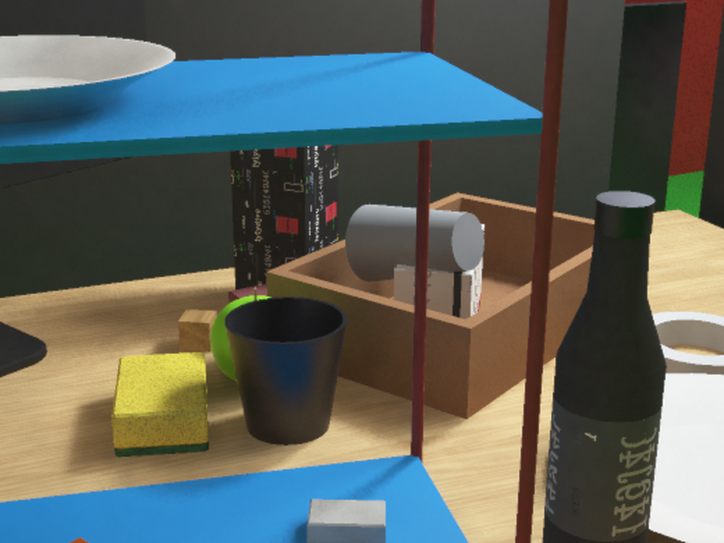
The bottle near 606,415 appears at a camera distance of sixty centimetres.
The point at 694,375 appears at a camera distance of eighty-eight centimetres.
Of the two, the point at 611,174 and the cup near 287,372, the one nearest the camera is the cup near 287,372.
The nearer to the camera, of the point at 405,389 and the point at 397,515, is the point at 397,515.
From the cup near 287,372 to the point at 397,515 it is thirteen centimetres.
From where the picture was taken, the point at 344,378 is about ninety-one centimetres away.
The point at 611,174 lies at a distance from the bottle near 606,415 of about one hundred eighty-five centimetres.
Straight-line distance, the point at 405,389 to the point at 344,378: six centimetres.
